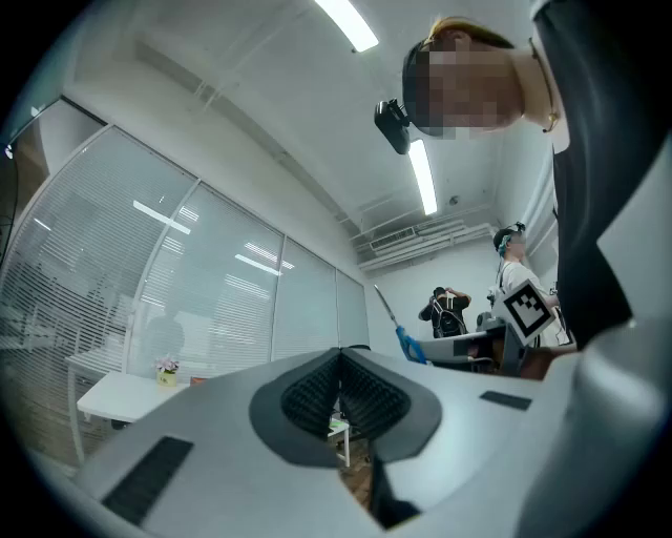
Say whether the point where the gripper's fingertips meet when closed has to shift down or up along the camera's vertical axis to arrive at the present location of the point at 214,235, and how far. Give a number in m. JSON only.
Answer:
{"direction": "up", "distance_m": 0.326}

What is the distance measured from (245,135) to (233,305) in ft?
6.935

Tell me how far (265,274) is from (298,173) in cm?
170.9

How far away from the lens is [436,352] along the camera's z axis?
0.163 meters

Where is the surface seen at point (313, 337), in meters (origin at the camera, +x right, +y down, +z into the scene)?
(-0.260, 0.788, 1.712)

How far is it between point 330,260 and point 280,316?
1.259m

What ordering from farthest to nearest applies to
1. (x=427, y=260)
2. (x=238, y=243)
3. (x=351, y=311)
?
(x=427, y=260)
(x=351, y=311)
(x=238, y=243)

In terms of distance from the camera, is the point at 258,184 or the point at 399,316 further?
the point at 399,316

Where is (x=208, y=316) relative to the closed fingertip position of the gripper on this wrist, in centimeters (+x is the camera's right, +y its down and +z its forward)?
(-91.5, 28.7, 81.0)

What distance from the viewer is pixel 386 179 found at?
218.8 cm

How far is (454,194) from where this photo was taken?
2206 millimetres

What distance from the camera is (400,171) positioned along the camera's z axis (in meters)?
2.048

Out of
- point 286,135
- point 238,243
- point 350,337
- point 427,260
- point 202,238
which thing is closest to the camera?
point 202,238

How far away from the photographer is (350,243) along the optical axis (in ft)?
10.739

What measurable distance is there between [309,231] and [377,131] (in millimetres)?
1601

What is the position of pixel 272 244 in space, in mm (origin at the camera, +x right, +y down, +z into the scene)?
(-679, -263, 1610)

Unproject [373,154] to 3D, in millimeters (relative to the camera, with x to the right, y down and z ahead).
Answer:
(504, -1554, 1856)

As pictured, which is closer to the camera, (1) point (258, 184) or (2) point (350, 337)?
(1) point (258, 184)

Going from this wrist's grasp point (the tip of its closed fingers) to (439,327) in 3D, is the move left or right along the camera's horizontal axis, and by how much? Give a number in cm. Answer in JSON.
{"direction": "right", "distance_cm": 128.7}

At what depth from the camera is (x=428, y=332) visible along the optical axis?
7.732ft

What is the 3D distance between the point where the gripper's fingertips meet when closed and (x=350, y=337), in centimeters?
244.1

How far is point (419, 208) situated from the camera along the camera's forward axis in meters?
2.563

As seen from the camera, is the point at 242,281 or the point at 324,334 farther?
the point at 324,334

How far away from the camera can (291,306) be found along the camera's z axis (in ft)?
5.236

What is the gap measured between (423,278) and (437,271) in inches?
11.45

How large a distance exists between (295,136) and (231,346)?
7.703ft

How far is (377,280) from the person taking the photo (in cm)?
327.0
